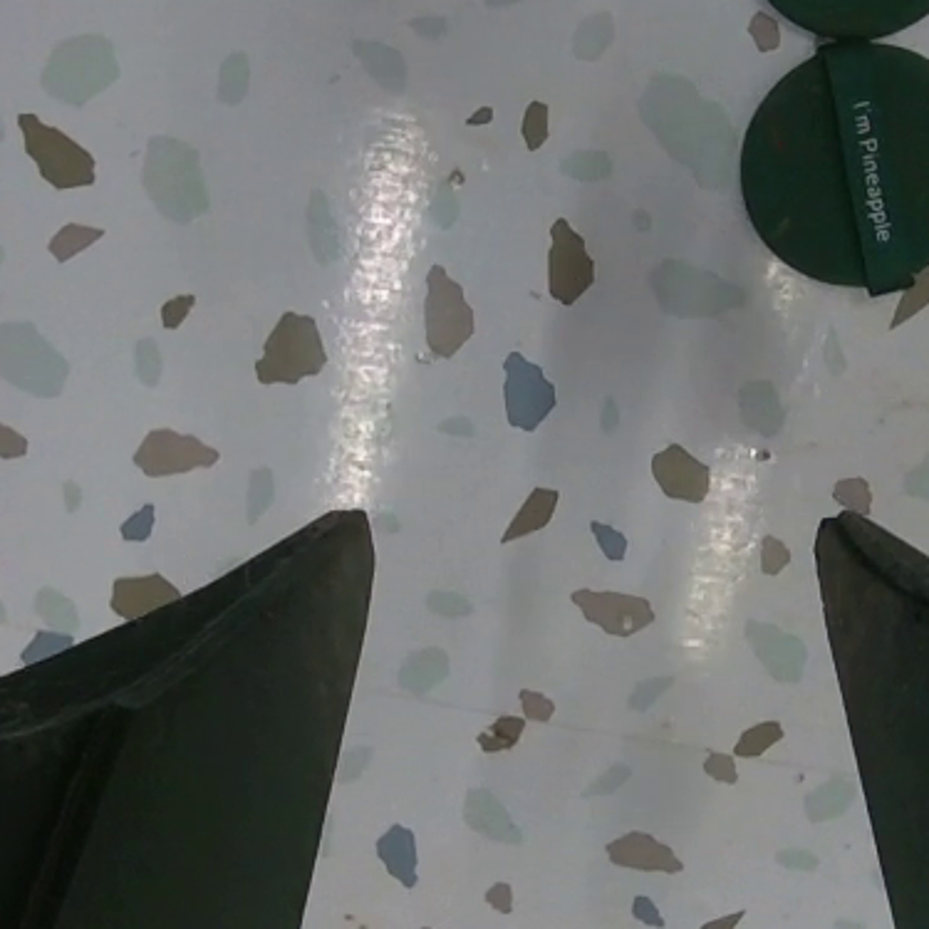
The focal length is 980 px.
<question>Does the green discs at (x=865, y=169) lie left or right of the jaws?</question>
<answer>right</answer>
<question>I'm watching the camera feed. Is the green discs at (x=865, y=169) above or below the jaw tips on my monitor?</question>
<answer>above</answer>
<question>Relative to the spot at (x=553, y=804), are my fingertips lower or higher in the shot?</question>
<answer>higher</answer>
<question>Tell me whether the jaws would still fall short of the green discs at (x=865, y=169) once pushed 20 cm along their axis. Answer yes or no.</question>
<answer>no</answer>
